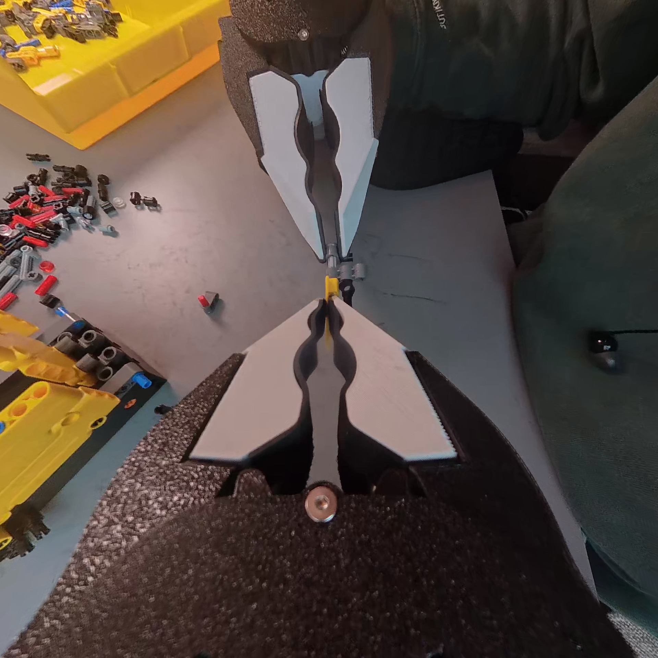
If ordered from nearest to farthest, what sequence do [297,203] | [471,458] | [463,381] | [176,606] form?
[176,606] < [471,458] < [297,203] < [463,381]

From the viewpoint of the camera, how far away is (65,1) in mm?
319

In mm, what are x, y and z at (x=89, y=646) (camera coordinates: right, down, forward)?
(-32, 43, 37)

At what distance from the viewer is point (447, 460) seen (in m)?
0.06

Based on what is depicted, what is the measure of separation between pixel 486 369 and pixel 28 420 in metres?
0.24

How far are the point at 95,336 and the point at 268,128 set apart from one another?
14.8cm

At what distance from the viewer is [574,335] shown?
0.16 meters

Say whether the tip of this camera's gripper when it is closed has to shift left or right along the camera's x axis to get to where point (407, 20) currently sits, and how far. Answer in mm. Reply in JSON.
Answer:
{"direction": "right", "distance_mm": 58}

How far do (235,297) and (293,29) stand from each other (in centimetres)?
15.3

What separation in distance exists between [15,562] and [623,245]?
0.36m

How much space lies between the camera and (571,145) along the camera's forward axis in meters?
0.30

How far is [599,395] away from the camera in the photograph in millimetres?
146

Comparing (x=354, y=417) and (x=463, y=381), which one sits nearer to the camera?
(x=354, y=417)

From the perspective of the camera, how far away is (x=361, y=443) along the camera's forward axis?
69 mm

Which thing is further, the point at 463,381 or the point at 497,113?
the point at 497,113

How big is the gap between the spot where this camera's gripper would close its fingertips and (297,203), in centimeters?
5.8

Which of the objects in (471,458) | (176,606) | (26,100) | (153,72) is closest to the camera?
(176,606)

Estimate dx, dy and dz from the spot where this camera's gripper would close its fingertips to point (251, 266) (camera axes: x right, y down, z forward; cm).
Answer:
(-6.1, -3.5, 6.2)

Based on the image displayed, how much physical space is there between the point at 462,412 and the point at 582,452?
0.437ft

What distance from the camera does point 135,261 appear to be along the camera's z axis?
21.0cm

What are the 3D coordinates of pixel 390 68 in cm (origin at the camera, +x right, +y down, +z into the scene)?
(3.2, -13.6, 14.4)

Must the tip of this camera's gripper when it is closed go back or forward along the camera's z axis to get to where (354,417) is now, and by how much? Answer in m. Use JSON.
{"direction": "back", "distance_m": 0.079}

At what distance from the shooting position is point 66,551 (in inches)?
5.61

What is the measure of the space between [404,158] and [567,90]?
154 millimetres

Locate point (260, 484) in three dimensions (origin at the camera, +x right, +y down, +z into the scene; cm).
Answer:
(-1.4, 3.3, 5.8)

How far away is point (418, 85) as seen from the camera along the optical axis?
9.00 inches

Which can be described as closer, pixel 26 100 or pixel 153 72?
pixel 26 100
